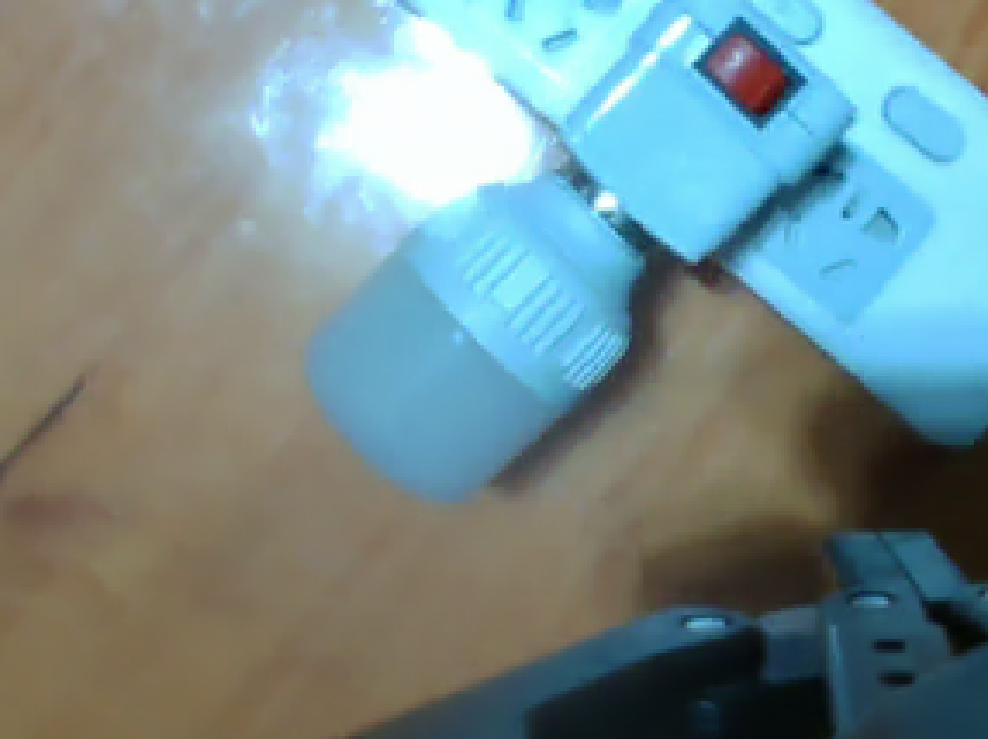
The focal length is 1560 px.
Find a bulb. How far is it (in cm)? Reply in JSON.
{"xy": [475, 336], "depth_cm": 29.8}
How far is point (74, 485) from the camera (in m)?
0.393
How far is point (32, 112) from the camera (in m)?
0.395
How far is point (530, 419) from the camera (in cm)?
30.9
